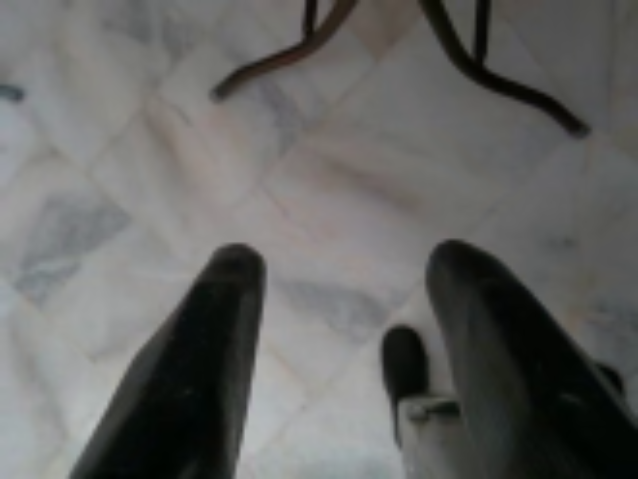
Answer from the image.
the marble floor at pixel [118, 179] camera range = 77.0 cm
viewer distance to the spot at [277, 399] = 67.4 cm
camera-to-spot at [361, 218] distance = 69.5 cm
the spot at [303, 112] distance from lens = 73.5 cm
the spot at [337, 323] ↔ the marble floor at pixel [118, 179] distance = 49.5 cm
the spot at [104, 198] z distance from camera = 76.7 cm
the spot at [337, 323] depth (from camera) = 67.8 cm
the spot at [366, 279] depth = 68.1 cm
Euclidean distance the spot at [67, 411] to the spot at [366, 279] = 58.8 cm
